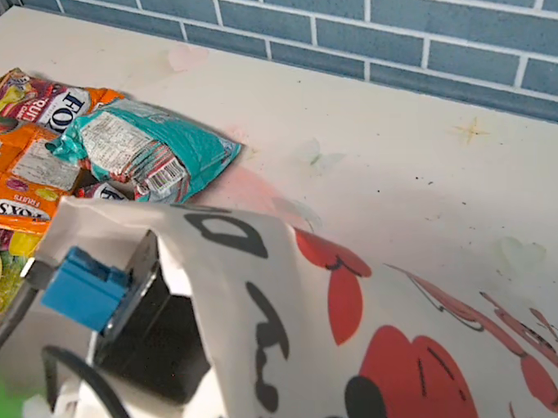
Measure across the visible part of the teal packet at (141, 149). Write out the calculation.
True span ≈ 12.8 cm
Edges: (77, 118), (209, 182)
Apparent span = sqrt((209 - 77)^2 + (182 - 118)^2) = 147 px
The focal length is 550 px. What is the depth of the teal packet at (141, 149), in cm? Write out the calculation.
Depth = focal length * true span / apparent span = 550 * 12.8 / 147 = 47.9 cm
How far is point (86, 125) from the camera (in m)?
0.481
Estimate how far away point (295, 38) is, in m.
0.627
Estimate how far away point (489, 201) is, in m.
0.480
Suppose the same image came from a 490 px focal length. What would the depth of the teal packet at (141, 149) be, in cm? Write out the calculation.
Depth = focal length * true span / apparent span = 490 * 12.8 / 147 = 42.7 cm
